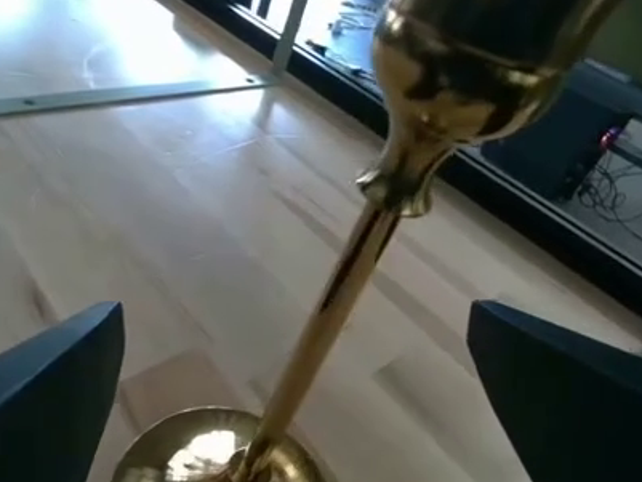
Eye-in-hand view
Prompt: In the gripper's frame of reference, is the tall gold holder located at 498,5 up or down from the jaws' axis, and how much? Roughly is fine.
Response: 59 millimetres up.

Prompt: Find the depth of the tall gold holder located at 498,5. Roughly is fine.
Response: 49 millimetres.

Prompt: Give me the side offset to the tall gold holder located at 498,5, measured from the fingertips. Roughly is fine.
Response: 12 millimetres to the right.

